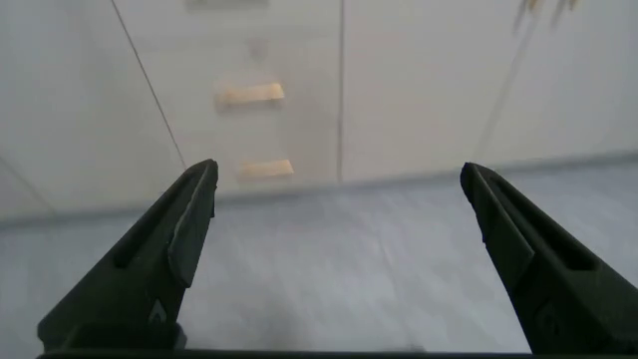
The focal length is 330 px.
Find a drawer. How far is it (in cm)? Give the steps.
Position in the image: (255, 133)
Opposite edges: (169, 123), (337, 110)
Span in pixels = sqrt((337 - 169)^2 + (123 - 110)^2) = 169 px
Real span: about 39.4 cm
Distance from the camera = focal length * real span / span in pixels = 330 * 39.4 / 169 = 76.9 cm
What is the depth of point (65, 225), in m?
1.07
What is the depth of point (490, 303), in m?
0.84
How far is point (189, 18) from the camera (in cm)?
59.1
